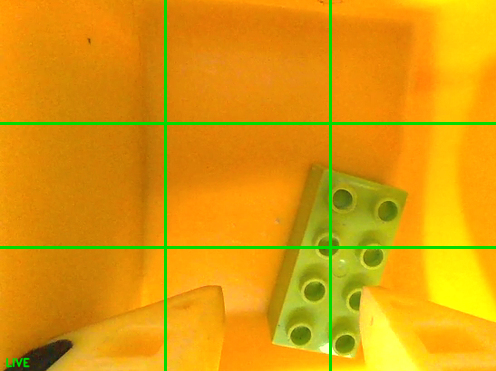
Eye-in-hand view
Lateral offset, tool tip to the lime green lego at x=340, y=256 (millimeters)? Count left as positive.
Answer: -16
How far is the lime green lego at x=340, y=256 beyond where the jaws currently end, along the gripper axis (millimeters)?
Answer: 27
